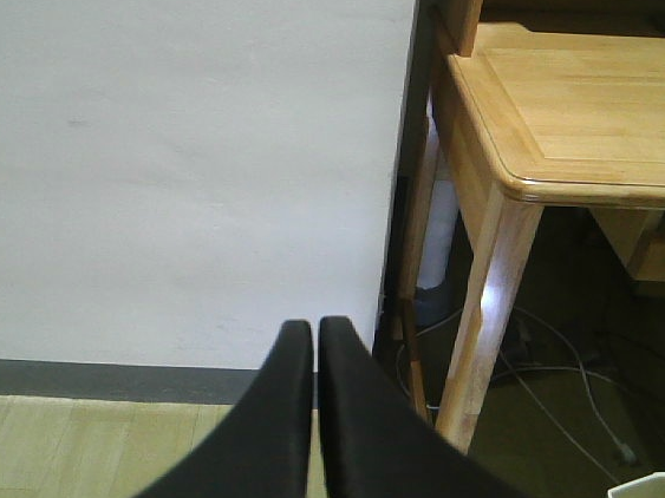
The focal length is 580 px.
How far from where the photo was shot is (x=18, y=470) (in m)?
1.08

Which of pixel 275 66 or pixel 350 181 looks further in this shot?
pixel 350 181

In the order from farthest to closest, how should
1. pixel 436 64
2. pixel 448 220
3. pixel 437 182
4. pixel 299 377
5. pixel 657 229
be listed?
pixel 448 220, pixel 437 182, pixel 436 64, pixel 657 229, pixel 299 377

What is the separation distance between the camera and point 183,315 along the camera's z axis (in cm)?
105.2

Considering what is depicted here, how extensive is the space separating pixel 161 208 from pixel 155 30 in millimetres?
282

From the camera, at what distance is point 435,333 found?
1.41 meters

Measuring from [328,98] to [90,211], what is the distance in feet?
1.38

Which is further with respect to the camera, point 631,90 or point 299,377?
point 631,90

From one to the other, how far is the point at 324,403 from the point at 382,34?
69.7 centimetres

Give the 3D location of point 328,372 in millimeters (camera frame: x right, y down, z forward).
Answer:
(-1, 20, 97)

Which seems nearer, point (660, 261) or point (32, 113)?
point (660, 261)

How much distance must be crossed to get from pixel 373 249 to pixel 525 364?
0.60m

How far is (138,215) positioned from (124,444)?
0.47 metres

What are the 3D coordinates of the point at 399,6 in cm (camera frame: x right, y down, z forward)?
(8.3, -29.8, 70.6)

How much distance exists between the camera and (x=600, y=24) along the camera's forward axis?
873mm

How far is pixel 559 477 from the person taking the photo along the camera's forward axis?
1.14 m

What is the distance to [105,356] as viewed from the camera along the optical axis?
1124 mm

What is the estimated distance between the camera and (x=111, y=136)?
2.695ft

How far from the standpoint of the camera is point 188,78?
0.77 meters

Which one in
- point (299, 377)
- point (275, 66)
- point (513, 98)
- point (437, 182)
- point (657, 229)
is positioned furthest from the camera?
point (437, 182)

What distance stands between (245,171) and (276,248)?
153 millimetres

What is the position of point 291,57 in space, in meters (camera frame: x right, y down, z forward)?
(-0.054, -0.250, 0.747)

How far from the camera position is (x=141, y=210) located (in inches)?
35.59
